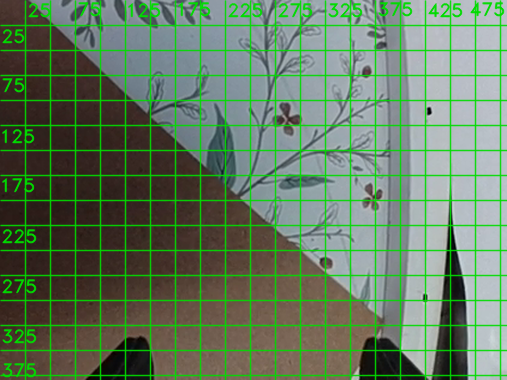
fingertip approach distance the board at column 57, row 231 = 42 millimetres.
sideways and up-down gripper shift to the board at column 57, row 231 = Left: 69 millimetres, then up: 7 millimetres.
